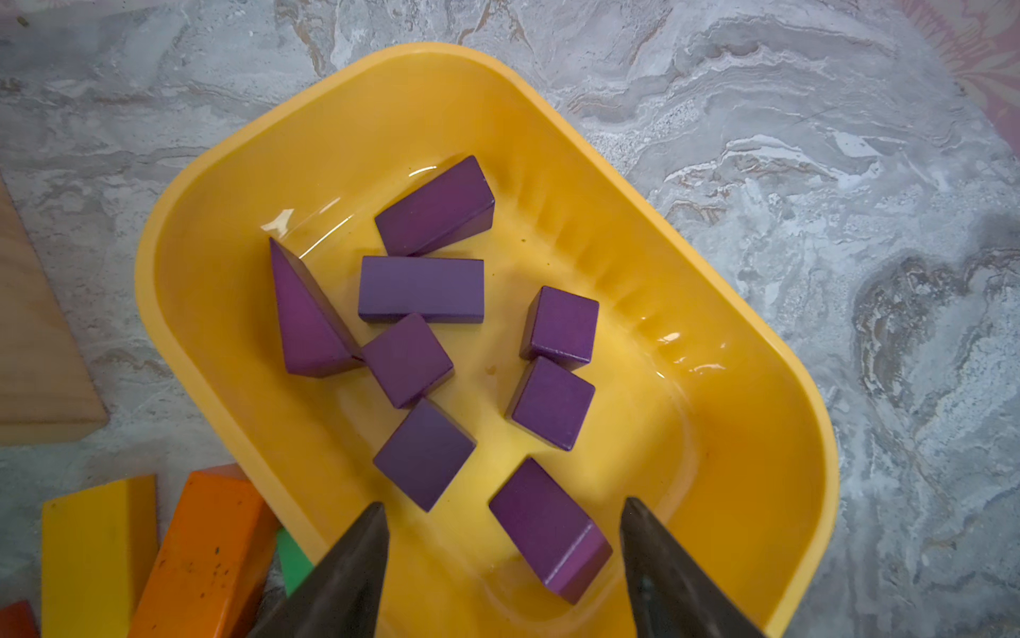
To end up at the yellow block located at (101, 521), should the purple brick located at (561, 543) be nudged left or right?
left
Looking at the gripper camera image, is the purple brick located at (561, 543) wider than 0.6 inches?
yes
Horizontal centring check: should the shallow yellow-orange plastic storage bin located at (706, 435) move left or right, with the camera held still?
left
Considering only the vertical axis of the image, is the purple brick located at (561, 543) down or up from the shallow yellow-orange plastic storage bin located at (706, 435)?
down
